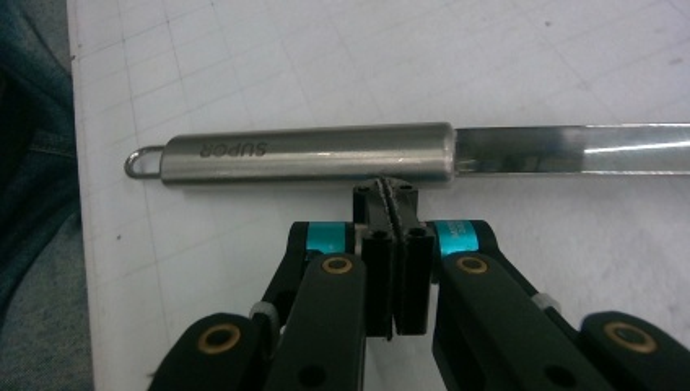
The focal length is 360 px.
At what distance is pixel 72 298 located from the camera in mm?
192

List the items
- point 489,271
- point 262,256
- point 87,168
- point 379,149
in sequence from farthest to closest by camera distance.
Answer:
point 87,168 → point 262,256 → point 379,149 → point 489,271

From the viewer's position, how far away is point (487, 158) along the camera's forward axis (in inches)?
4.39

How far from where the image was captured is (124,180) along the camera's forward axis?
140 mm

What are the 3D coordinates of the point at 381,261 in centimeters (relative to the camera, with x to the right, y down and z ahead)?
(0.8, 1.4, 7.5)

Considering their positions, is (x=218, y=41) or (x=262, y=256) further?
(x=218, y=41)

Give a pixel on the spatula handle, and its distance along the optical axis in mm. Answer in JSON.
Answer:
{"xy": [311, 150], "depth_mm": 117}

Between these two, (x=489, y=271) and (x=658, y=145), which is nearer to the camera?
(x=489, y=271)

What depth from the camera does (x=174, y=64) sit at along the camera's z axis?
160mm

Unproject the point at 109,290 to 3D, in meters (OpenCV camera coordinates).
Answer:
(-0.083, 0.034, 0.123)

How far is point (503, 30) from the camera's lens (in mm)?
141

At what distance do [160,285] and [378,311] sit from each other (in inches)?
3.29

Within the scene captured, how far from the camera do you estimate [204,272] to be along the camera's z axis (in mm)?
121

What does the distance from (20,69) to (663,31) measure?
15.84 inches

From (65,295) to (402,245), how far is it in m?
0.210

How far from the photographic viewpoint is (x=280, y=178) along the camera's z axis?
12.0 centimetres

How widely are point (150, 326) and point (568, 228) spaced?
0.138 metres

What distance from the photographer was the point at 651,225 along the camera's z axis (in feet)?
0.348
